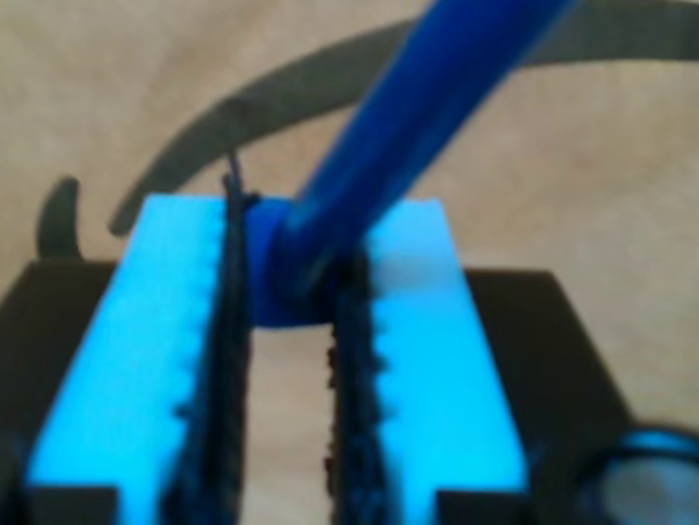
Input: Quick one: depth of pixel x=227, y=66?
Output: About 27.0 cm
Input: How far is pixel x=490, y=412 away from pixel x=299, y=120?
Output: About 21.7 cm
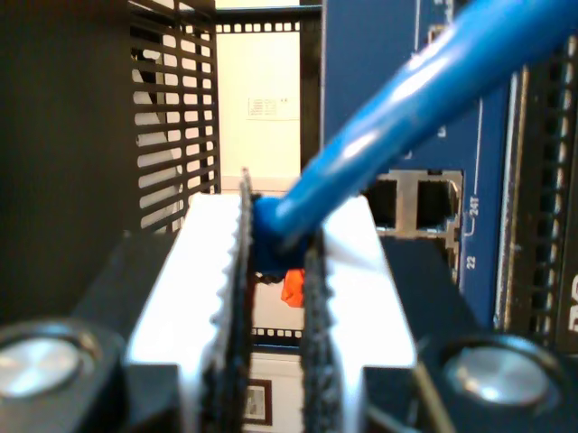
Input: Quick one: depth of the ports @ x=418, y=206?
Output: About 14.4 cm
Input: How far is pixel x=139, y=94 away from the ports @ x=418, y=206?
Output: About 28.6 cm
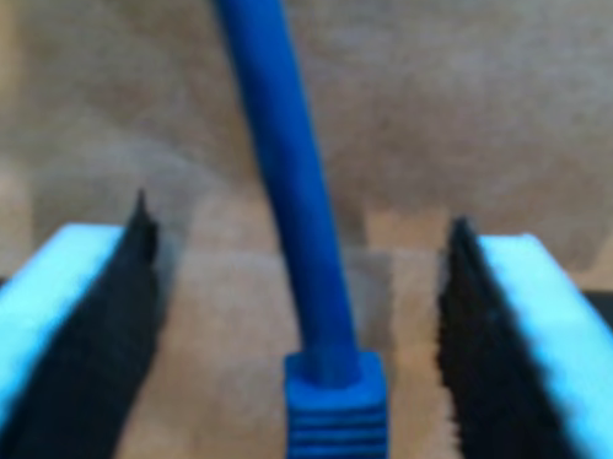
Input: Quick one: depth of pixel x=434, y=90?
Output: About 9.4 cm
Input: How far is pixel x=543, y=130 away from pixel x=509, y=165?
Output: About 0.6 cm
